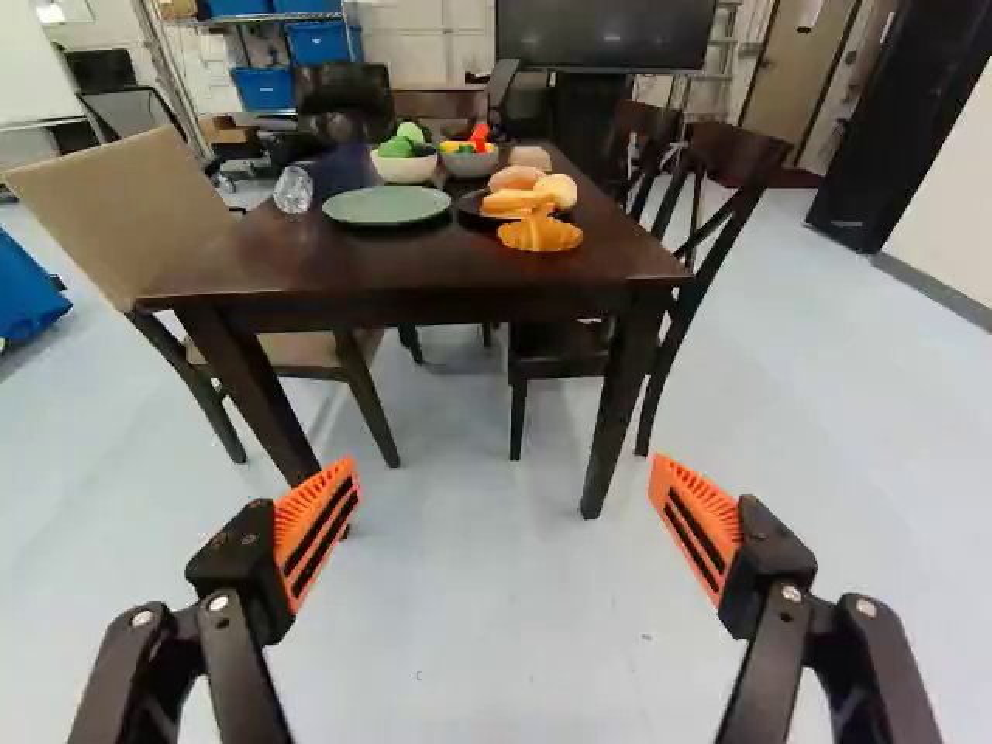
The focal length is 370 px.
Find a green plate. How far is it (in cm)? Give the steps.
Pixel: (377, 205)
Edge pixels: (323, 206), (448, 206)
Size in pixels = 448 - 323 = 125 px
Actual size ≈ 24.9 cm
Distance from the camera = focal length × actual size / size in pixels = 370 × 24.9 / 125 = 73.7 cm
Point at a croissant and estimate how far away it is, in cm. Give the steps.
Pixel: (538, 233)
Edge pixels: (498, 234), (582, 234)
Size in pixels = 582 - 498 = 84 px
Actual size ≈ 14.0 cm
Distance from the camera = focal length × actual size / size in pixels = 370 × 14.0 / 84 = 61.7 cm
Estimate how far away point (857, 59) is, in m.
3.977
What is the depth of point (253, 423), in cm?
65.7
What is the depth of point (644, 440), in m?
1.137
